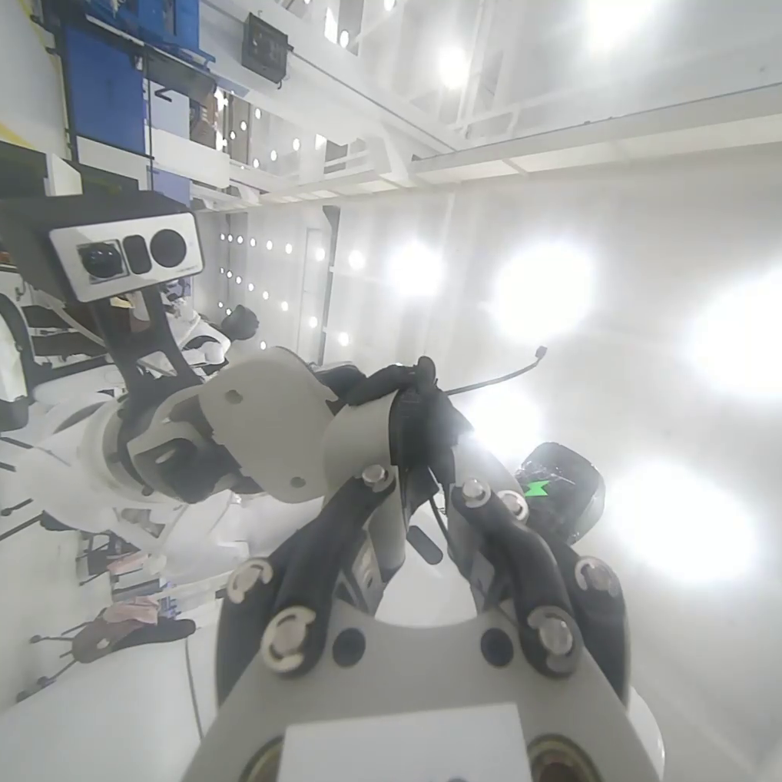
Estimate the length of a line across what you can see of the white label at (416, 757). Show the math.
Physical span: about 3.7 cm
Edges: (282, 757), (527, 757)
Span in the image = 527 - 282 = 245 px
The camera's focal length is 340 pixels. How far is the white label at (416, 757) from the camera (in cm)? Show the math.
Distance = focal length * physical span / span in the image = 340 * 3.7 / 245 = 5.1 cm
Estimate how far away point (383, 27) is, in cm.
434.1
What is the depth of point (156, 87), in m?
4.358
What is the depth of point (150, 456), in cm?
14.9
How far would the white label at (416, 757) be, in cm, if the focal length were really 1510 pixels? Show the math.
Distance = focal length * physical span / span in the image = 1510 * 3.7 / 245 = 22.8 cm
